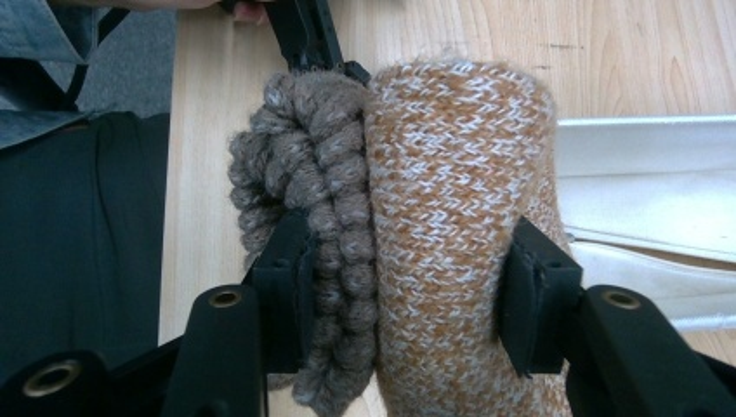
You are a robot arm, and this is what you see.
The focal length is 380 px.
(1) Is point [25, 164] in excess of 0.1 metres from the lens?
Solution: yes
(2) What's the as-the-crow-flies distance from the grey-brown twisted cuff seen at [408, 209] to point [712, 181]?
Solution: around 0.321 metres
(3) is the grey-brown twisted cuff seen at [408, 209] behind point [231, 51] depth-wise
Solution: no
